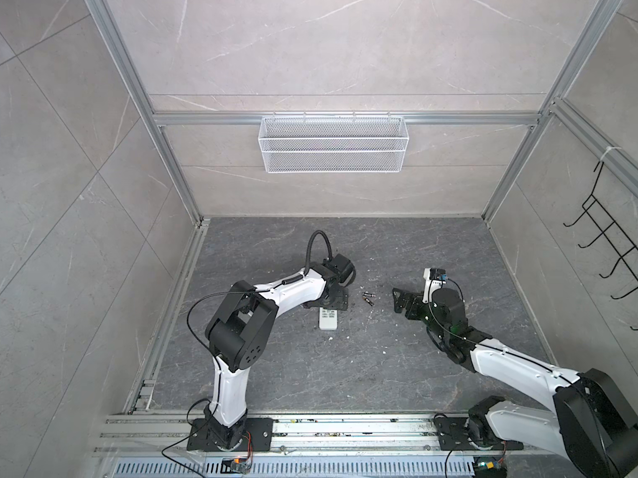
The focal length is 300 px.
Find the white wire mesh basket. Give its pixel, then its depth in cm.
(307, 150), 89.6 cm
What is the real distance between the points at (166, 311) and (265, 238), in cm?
41.4
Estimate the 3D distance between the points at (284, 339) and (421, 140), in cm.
77.2
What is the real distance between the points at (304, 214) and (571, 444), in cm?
102.7
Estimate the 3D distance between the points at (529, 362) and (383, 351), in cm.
42.2
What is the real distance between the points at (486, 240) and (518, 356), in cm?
69.8
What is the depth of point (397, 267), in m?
1.082
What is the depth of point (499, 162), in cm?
108.1
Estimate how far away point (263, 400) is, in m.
0.806
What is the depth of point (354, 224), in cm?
121.0
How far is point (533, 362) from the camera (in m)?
0.523
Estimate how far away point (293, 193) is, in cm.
117.5
